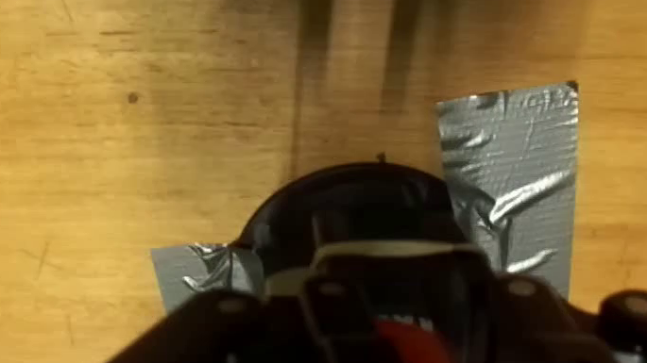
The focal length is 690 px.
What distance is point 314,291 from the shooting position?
0.417ft

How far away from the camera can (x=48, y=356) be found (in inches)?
11.80

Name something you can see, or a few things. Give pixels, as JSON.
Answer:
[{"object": "elastic rubber", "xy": [400, 251]}]

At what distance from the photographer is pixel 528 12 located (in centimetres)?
23.5

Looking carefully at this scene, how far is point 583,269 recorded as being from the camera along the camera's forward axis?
29.2 centimetres

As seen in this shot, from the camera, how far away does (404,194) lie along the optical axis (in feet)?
0.847

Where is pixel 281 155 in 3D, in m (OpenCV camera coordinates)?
(-0.016, -0.010, 0.256)

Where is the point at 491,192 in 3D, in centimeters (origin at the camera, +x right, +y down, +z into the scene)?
(6.3, 0.4, 26.8)

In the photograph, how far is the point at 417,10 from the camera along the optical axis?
0.232 metres

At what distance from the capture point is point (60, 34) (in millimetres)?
226

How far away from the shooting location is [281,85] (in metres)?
0.242

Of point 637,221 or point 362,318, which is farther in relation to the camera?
point 637,221

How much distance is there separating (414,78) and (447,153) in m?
0.033

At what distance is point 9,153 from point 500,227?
18.8cm

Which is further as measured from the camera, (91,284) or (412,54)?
(91,284)

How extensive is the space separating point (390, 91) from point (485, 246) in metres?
0.076

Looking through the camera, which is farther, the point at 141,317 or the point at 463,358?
the point at 141,317

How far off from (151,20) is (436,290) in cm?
13.2
